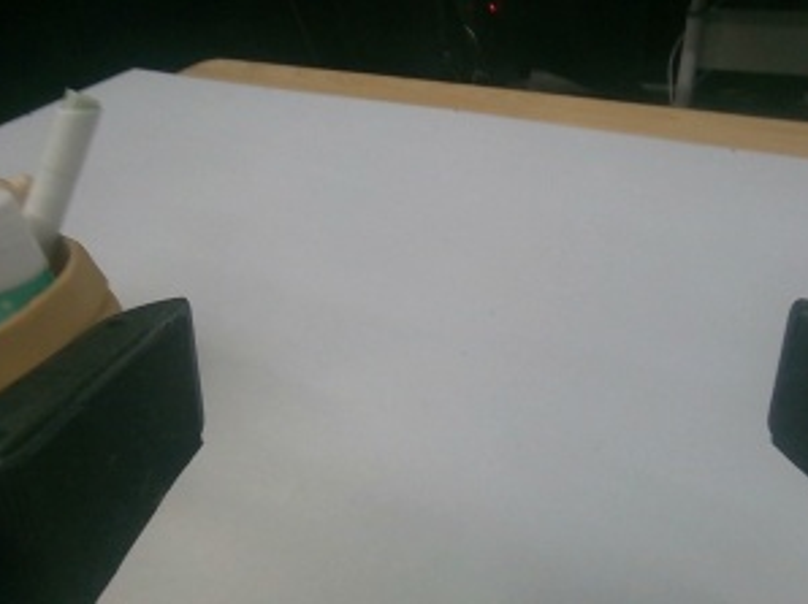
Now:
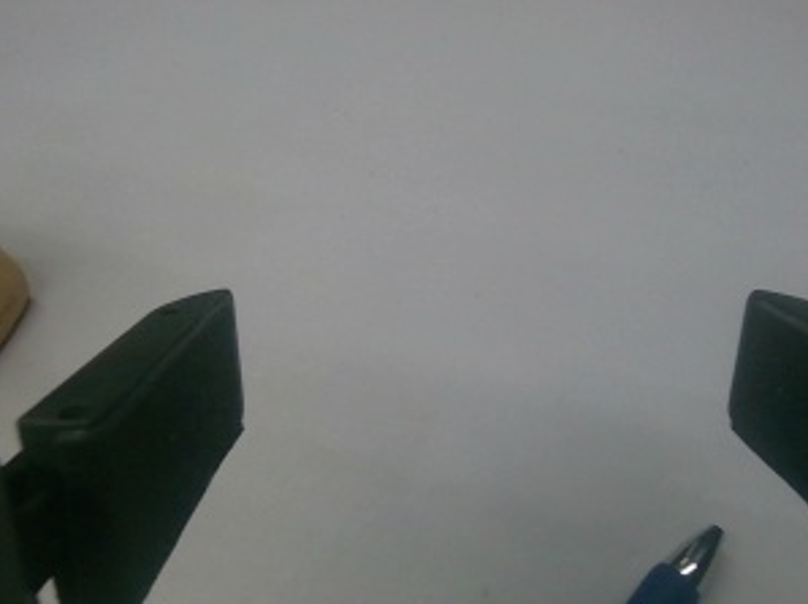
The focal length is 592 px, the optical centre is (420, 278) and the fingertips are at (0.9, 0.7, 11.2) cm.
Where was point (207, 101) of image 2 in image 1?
[336, 223]
